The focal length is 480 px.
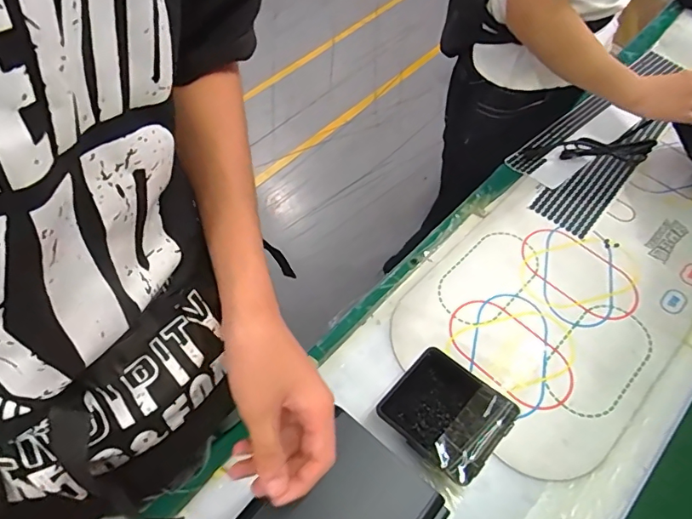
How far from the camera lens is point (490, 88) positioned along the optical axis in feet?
2.624

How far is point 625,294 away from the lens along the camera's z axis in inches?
29.14

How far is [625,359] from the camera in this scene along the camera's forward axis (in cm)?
68.5

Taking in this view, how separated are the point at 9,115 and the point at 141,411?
226mm

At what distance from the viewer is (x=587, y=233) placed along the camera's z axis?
80.0 cm

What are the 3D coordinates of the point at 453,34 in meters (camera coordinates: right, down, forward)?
(0.203, -0.425, 0.911)

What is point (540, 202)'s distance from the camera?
0.837m

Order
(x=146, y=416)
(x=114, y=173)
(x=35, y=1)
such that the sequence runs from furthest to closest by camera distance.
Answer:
1. (x=146, y=416)
2. (x=114, y=173)
3. (x=35, y=1)

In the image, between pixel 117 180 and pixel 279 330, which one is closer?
pixel 117 180

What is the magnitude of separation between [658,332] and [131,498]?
707mm

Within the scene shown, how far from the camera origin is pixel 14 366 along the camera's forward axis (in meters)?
0.243

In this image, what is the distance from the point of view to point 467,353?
0.696 metres

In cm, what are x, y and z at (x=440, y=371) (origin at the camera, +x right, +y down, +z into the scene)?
(12.7, 15.1, 65.0)

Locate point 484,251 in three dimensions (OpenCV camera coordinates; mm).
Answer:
(229, -13, 795)

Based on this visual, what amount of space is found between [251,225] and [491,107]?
61.3cm

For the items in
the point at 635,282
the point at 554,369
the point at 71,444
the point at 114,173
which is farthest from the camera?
the point at 635,282

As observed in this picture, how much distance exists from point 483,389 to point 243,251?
1.297 ft

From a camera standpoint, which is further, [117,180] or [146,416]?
[146,416]

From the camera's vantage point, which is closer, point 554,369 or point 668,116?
point 554,369

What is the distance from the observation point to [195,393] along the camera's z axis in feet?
1.219

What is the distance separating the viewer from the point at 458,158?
943mm

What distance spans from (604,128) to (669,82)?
25.7cm

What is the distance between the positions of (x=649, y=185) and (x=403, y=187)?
3.753 ft
